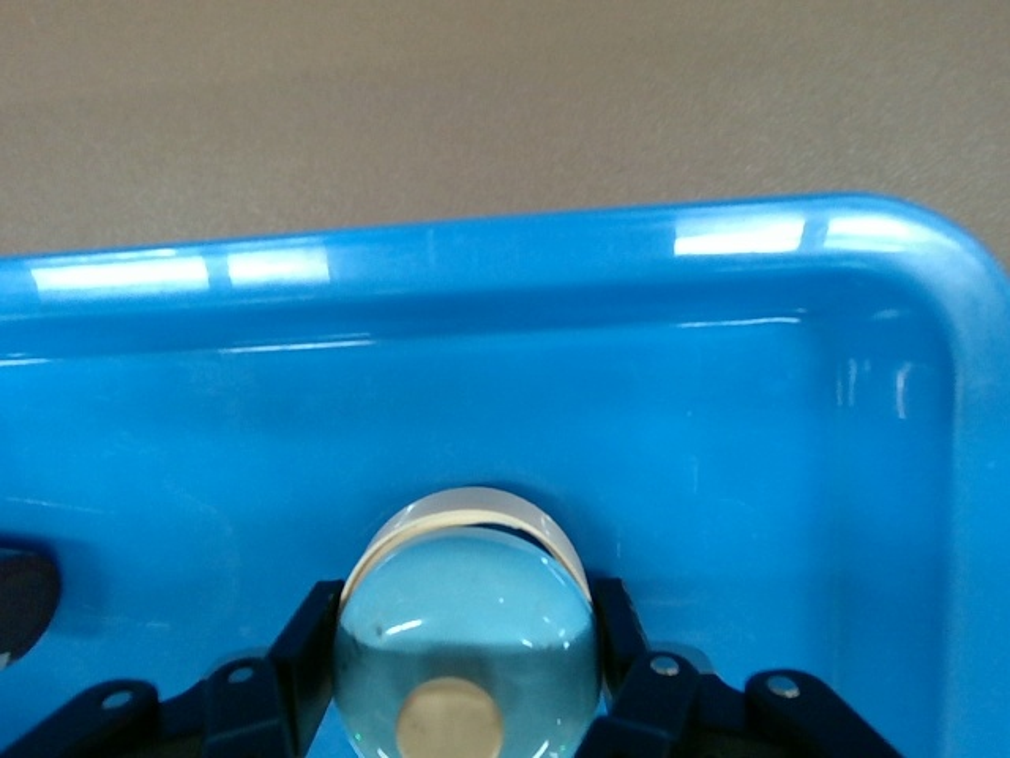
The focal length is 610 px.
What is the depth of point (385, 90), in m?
0.15
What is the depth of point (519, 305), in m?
0.13
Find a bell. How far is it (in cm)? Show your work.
Position in the image: (467, 624)
Endpoints: (338, 622), (595, 622)
Size in pixels = 595 - 338 = 257 px
Actual size: about 5.4 cm
Distance from the camera = focal length * actual size / size in pixels = 610 * 5.4 / 257 = 12.8 cm
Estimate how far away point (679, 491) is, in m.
0.15
